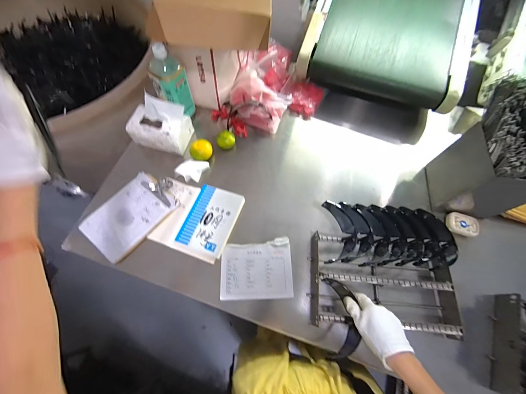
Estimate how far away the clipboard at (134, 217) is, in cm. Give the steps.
Endpoints: (96, 248), (166, 181)
Physical span ≈ 25.5 cm
Span in pixels = √((166 - 96)² + (248 - 181)²) = 97 px
Focal length ≈ 240 px
Depth = focal length · physical span / span in pixels = 240 · 25.5 / 97 = 63.1 cm
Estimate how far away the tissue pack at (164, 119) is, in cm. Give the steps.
Endpoints: (132, 114), (192, 137)
Physical span ≈ 18.1 cm
Span in pixels = √((192 - 132)² + (137 - 114)²) = 64 px
Depth = focal length · physical span / span in pixels = 240 · 18.1 / 64 = 67.9 cm
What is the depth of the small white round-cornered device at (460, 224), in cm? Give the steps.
Endpoints: (445, 219), (479, 229)
Physical span ≈ 9.8 cm
Span in pixels = √((479 - 445)² + (229 - 219)²) = 35 px
Depth = focal length · physical span / span in pixels = 240 · 9.8 / 35 = 67.2 cm
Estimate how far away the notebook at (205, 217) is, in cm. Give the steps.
Endpoints: (224, 190), (195, 250)
Physical span ≈ 17.6 cm
Span in pixels = √((224 - 195)² + (250 - 190)²) = 67 px
Depth = focal length · physical span / span in pixels = 240 · 17.6 / 67 = 63.0 cm
